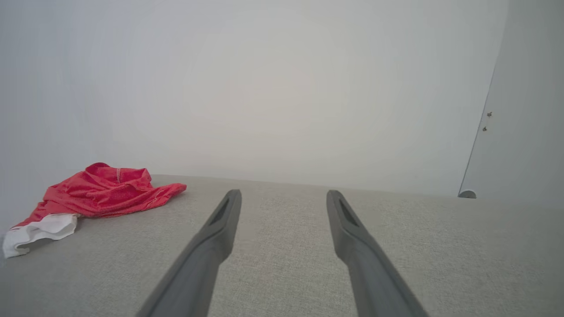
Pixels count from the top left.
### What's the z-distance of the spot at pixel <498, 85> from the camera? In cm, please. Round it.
49 centimeters

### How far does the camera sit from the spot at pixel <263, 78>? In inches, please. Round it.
23 inches

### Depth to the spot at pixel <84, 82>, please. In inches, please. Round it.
30 inches

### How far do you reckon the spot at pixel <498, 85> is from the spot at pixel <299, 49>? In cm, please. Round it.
47 centimeters

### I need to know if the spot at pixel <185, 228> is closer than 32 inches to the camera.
yes

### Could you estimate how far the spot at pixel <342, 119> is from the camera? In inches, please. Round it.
22 inches

